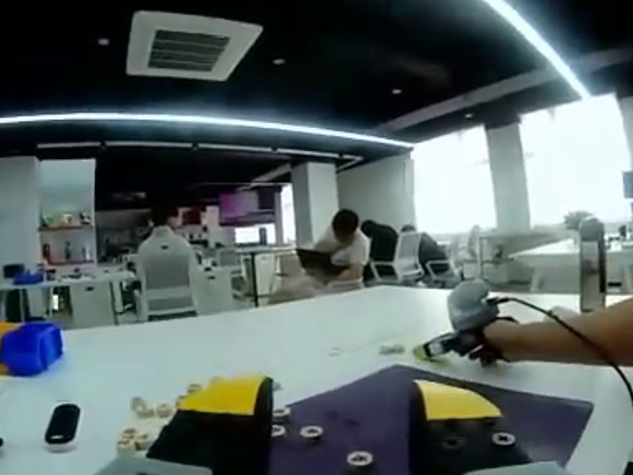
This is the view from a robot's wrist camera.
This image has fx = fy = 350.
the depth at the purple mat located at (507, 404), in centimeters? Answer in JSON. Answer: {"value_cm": 38.3}
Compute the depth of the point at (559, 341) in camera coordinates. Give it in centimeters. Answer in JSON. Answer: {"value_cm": 38.7}
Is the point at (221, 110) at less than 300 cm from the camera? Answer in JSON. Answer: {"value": false}
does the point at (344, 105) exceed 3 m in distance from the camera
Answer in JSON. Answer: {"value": true}
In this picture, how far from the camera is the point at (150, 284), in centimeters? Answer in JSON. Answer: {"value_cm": 259.6}
